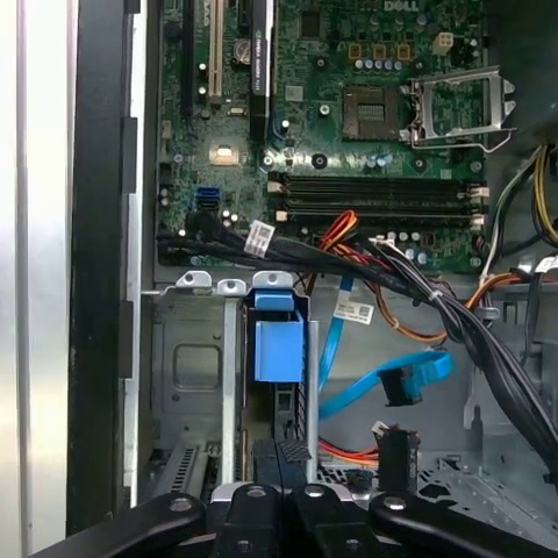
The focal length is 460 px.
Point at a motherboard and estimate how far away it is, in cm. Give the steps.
Location: (298, 122)
Edge pixels: (161, 129), (475, 137)
Size in the image = √((475 − 161)² + (137 − 129)²) = 314 px
Real size ≈ 22.6 cm
Depth = focal length × real size ÷ size in the image = 460 × 22.6 ÷ 314 = 33.1 cm
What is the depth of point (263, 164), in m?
0.34
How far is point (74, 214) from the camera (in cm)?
18.2
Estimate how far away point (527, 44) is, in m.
0.30
